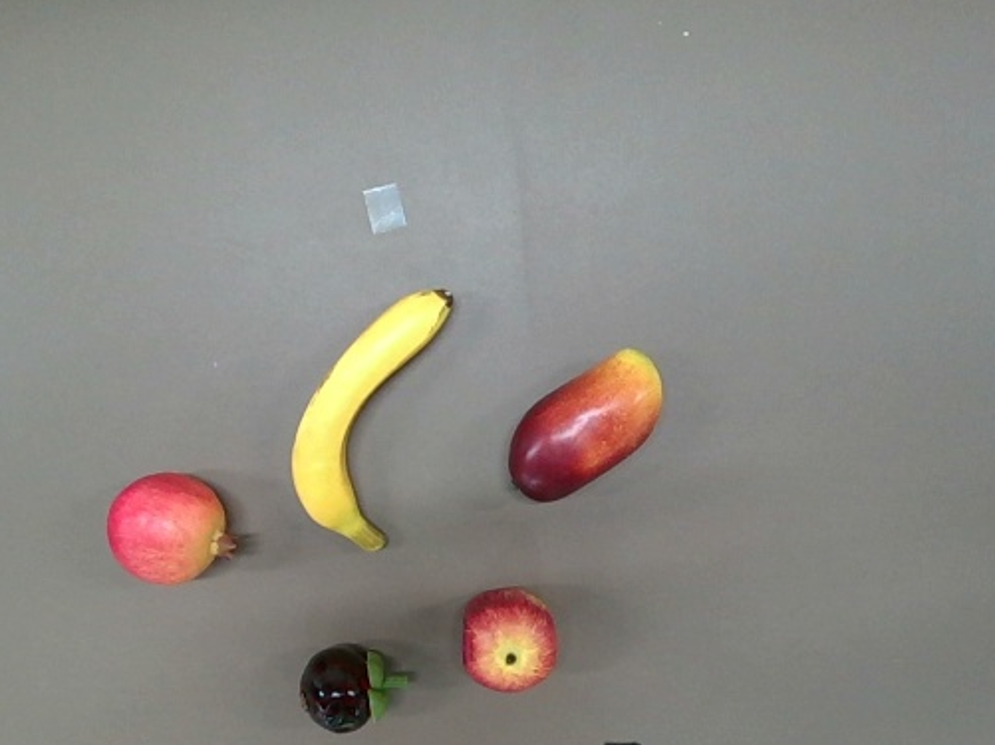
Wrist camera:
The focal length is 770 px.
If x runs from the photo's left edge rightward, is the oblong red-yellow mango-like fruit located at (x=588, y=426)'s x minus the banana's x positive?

yes

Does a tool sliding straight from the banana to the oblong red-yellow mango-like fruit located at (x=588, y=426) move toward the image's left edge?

no

